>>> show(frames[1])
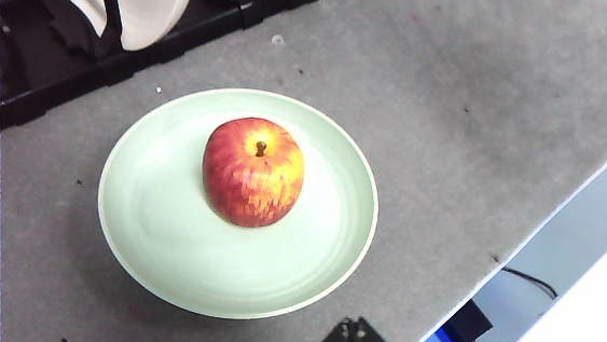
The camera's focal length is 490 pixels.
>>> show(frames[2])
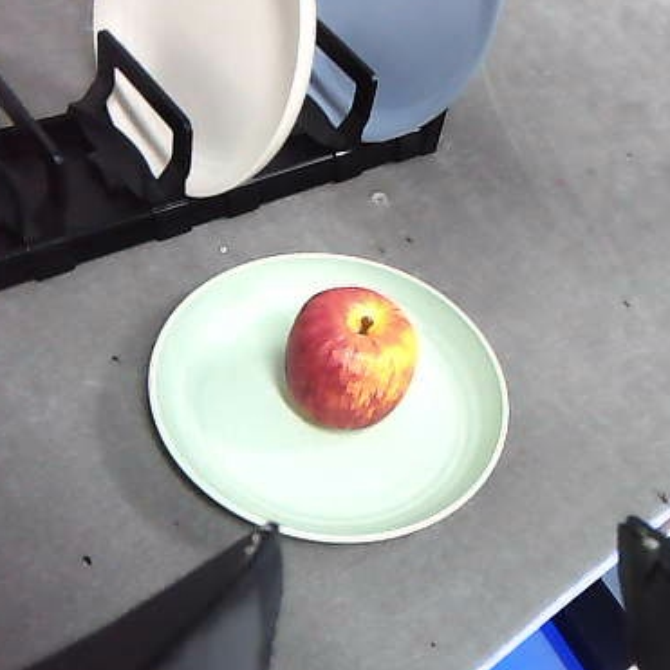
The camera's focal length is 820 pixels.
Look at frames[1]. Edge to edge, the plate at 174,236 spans 7.8 inches.
